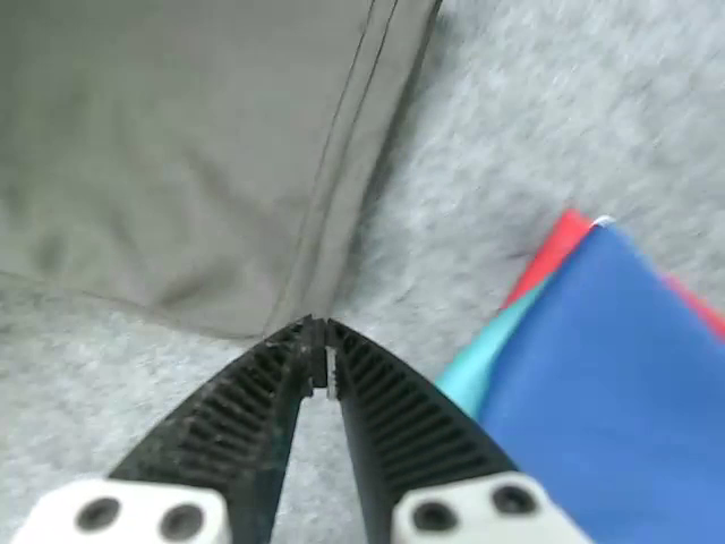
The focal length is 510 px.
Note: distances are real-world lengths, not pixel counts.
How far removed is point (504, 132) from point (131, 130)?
145 mm

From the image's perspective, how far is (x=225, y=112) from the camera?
0.646 feet

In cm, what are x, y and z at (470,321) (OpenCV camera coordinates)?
(5.1, 2.5, 22.8)

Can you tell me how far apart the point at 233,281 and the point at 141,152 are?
0.202ft

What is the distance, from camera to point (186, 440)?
3.51 inches

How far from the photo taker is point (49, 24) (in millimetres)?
184

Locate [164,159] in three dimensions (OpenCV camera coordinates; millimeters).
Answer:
(-74, -41, 200)

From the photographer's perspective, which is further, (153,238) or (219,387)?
(153,238)

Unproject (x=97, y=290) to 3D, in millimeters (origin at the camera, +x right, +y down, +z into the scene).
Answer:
(-107, 11, 213)

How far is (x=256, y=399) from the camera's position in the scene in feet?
0.334

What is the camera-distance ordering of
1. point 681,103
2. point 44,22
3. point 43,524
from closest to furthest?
point 43,524 → point 44,22 → point 681,103

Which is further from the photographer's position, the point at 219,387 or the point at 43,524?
the point at 219,387

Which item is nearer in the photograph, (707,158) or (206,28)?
(206,28)

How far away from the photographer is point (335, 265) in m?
0.216

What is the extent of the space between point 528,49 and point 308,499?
221 millimetres

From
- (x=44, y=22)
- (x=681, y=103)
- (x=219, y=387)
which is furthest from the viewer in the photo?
(x=681, y=103)

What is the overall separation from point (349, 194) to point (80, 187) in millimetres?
105

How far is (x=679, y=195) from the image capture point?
0.219 meters

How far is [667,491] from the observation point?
19.0 centimetres

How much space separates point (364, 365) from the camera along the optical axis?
0.116 m

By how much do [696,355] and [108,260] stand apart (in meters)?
0.225

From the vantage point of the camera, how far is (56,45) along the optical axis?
0.187m

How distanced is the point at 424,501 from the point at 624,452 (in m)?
0.143
